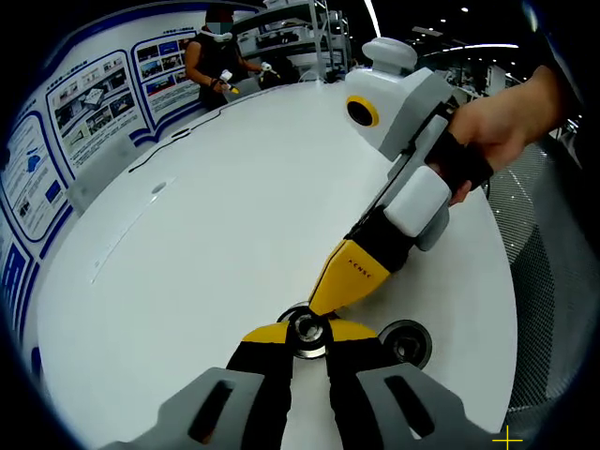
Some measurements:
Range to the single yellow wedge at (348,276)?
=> about 97 millimeters
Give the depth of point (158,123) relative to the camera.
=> about 1478 millimeters
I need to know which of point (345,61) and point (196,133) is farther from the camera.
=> point (345,61)
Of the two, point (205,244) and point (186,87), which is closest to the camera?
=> point (205,244)
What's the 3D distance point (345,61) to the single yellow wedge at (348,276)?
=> about 3972 millimeters
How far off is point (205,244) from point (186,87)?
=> about 2504 millimeters
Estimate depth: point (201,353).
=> about 126 millimeters
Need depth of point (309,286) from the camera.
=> about 162 millimeters
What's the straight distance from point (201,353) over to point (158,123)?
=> about 2361 millimeters
